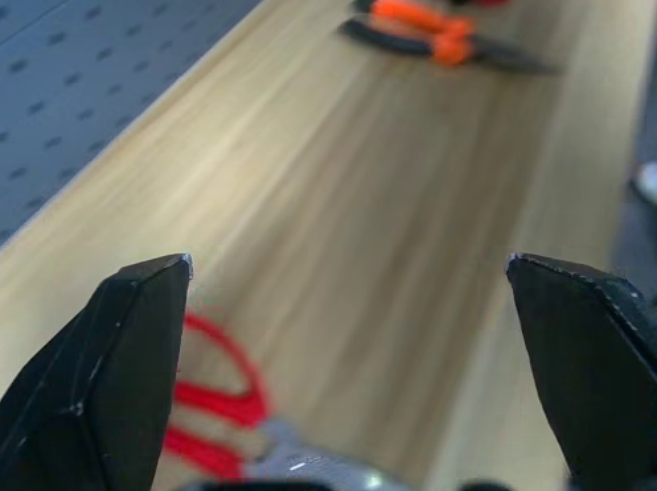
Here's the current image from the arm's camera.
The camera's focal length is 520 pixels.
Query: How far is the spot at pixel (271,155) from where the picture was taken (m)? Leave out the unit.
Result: 0.314
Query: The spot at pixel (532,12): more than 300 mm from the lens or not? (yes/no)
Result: yes
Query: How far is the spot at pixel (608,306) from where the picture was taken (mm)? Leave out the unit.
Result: 76
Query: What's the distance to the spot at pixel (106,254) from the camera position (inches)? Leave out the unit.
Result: 10.5
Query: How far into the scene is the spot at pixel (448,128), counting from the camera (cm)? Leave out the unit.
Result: 34.4
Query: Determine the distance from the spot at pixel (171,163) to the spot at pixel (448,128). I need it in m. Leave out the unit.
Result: 0.179
